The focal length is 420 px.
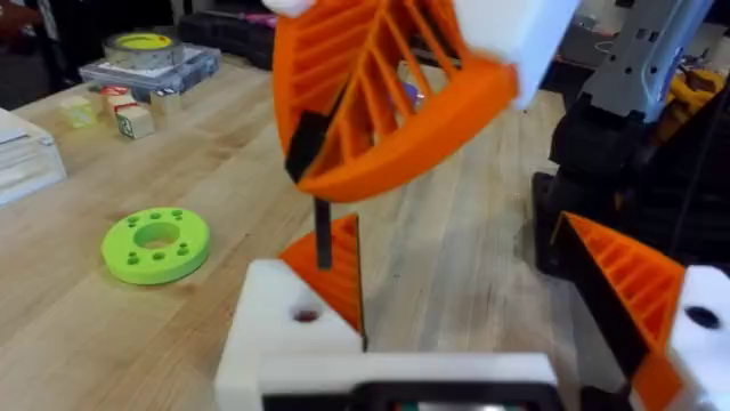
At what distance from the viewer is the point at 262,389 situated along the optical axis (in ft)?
0.28

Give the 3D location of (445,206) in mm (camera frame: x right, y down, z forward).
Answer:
(100, -4, 498)

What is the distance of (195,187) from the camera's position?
0.47 meters

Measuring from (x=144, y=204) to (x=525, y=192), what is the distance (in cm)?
45.7

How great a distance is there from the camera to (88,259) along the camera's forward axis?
1.206ft

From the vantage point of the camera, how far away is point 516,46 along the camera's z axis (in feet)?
0.33

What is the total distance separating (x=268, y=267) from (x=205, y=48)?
73.6cm

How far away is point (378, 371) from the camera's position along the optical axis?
0.08 meters

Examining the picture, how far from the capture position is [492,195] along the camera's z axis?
0.53m

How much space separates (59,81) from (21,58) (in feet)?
2.82

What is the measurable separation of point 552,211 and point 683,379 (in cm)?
38.7

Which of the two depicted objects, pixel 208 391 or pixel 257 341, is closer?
pixel 257 341

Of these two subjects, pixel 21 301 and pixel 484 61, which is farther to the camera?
pixel 21 301

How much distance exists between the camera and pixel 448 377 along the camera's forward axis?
7.8 centimetres

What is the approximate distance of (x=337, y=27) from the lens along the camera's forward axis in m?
0.15

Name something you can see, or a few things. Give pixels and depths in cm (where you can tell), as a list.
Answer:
- small black screw (322,232)
- white holder (280,336): 9.9 cm
- lime-green disc (156,242): 38.9 cm
- tape roll (144,51): 62.2 cm

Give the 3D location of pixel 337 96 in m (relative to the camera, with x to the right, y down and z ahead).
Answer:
(-0.009, -0.040, 0.148)

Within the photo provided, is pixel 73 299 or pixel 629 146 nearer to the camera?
pixel 73 299
